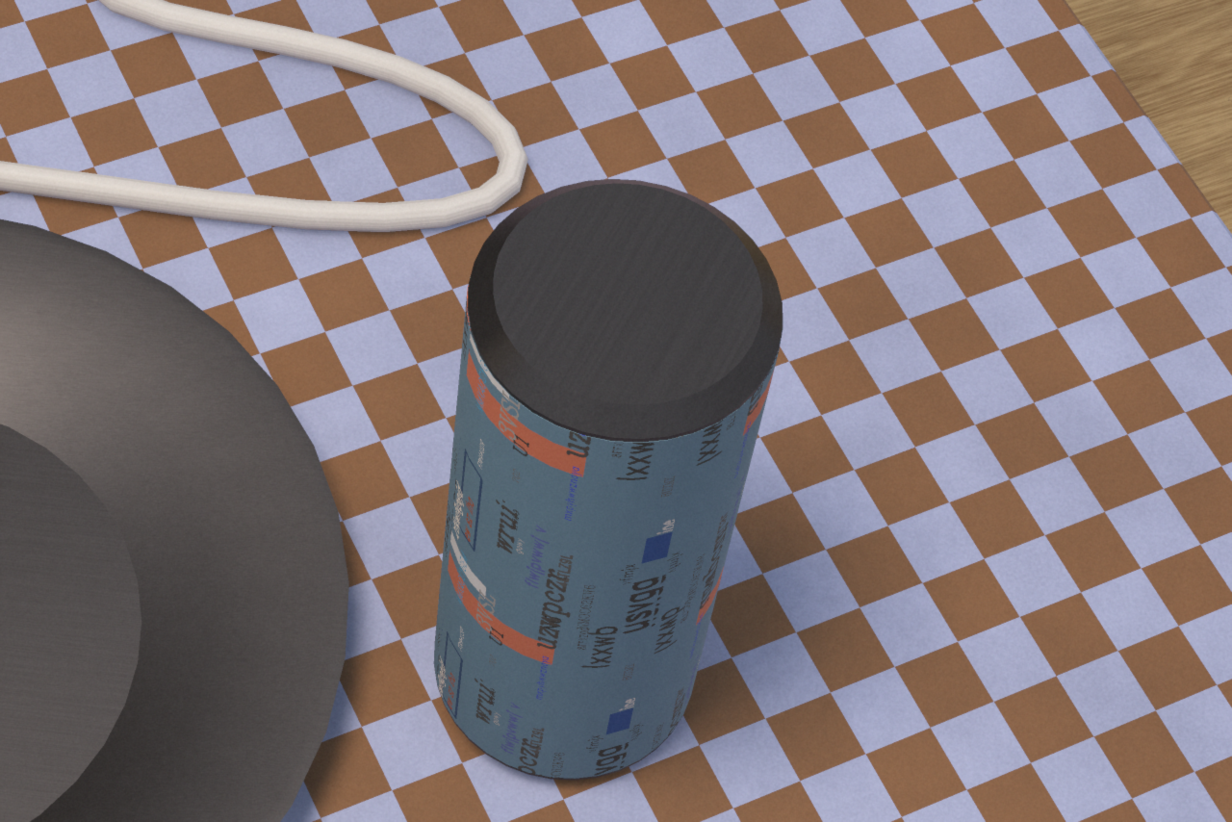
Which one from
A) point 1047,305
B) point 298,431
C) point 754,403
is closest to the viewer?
point 754,403

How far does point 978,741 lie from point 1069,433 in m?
0.081

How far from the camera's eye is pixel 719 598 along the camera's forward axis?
602mm

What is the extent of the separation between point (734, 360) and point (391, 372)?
0.550ft

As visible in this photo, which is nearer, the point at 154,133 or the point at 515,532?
the point at 515,532

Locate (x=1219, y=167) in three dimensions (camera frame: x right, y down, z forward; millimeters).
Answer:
(344, -139, 1643)

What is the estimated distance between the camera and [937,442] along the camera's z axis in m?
0.629

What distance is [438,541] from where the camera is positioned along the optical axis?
1.978ft

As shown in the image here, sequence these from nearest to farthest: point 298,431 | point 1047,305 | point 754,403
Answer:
1. point 754,403
2. point 298,431
3. point 1047,305

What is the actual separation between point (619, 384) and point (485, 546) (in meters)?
0.059

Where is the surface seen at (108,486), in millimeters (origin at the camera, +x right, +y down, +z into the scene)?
(-105, 16, 596)

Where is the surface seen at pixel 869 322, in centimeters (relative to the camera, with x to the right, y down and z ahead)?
(5.7, -2.0, 64.4)

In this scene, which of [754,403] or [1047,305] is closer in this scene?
[754,403]

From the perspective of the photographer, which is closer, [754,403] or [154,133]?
[754,403]

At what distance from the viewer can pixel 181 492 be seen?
0.592 metres

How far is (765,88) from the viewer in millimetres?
679

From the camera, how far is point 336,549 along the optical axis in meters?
0.580

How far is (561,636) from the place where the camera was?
523 mm

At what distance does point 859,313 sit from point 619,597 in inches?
6.13

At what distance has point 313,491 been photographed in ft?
1.927

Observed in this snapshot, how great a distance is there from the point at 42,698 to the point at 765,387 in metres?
0.176

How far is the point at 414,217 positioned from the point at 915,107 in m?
0.125

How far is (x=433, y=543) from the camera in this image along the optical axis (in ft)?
1.976
